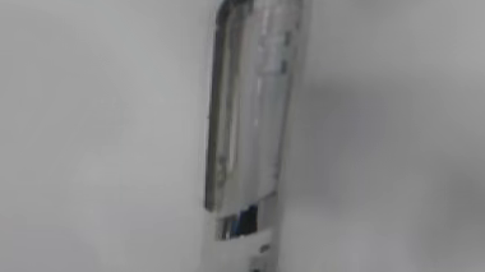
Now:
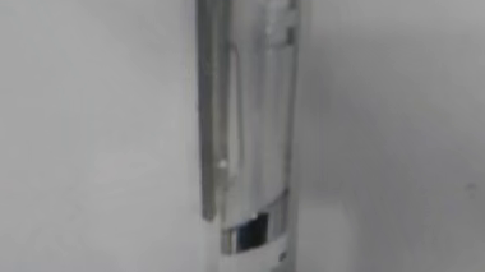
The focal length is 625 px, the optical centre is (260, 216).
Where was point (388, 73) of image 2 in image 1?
[358, 107]
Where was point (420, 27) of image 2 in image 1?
[383, 72]
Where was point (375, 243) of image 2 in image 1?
[346, 245]
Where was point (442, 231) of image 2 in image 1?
[401, 237]
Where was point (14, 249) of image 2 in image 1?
[48, 243]
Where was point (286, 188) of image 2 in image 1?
[274, 190]
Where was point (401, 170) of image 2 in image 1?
[368, 185]
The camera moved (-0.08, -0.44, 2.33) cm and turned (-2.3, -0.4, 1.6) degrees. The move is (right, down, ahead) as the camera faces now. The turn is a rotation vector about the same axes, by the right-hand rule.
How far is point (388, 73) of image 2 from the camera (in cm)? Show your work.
In image 1: (358, 107)
Lens distortion: small
With the camera's turn undone = (358, 107) rotated by (2.3, 0.4, -1.6) degrees = (360, 78)
Parallax in x = 360 − 388 = -28 px
Pixels from centre = 360 − 260 = 100 px
Depth = (focal length × move right − pixels from centre × move ahead) / parallax = (625 × (-0.08) − 100 × 2.33) / (-28) = (-50 − 233) / (-28) = -283 / (-28) = 10.1 cm
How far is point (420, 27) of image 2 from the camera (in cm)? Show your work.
In image 1: (383, 72)
Lens distortion: small
With the camera's turn undone = (383, 72) rotated by (2.3, 0.4, -1.6) degrees = (384, 42)
Parallax in x = 384 − 420 = -36 px
Pixels from centre = 384 − 260 = 124 px
Depth = (focal length × move right − pixels from centre × move ahead) / parallax = (625 × (-0.08) − 124 × 2.33) / (-36) = (-50 − 288.92) / (-36) = -338.92 / (-36) = 9.4 cm
